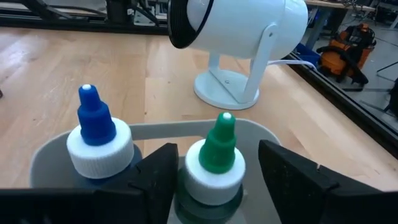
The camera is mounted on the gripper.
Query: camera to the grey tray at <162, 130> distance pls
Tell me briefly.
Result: Looks like 13.2 centimetres.
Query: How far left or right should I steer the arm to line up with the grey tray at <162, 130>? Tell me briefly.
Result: Just about 3.6 centimetres to the left.
